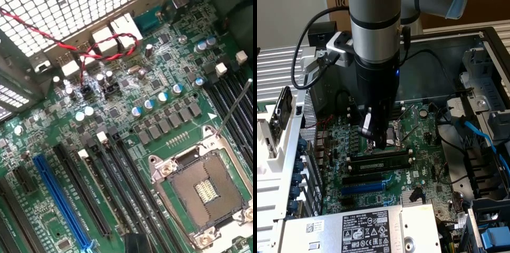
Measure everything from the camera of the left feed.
**Question:** the bare CPU socket at pixel (x=209, y=190) how wide
Options: 49 mm | 87 mm
**Answer:** 49 mm

**Question:** From where this photo was taken, how far away is the bare CPU socket at pixel (x=209, y=190)?
Options: 151 mm | 216 mm | 309 mm
**Answer:** 216 mm

